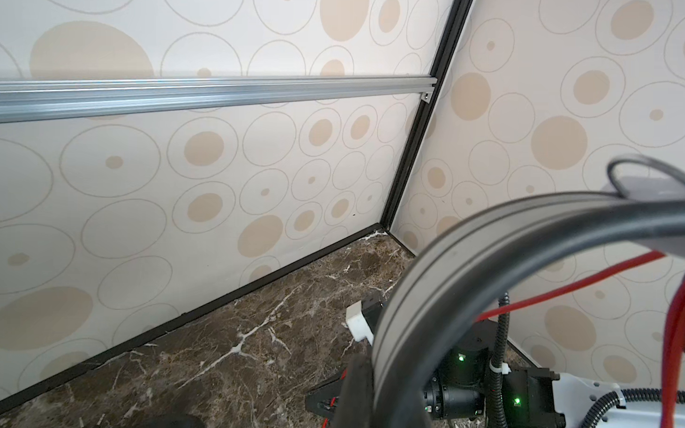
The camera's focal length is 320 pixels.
Say the depth of the surface at 644,155. No need to be exact. Spell it out.
Answer:
Five hundred one millimetres.
distance from the surface at 652,229 to the surface at 376,39? No need to be exact. Spell it out.
Answer:
Six hundred twenty-three millimetres.
Order the surface at 45,237 and the surface at 552,320 by distance to the camera: which is closest?
Answer:
The surface at 45,237.
How far off is the surface at 45,237 from the surface at 644,155? No need to be exact. Spell it out.
Answer:
Nine hundred thirty millimetres.
Please tell me whether the surface at 554,364 or the surface at 652,229 is farther from the camera.
Answer:
The surface at 554,364.
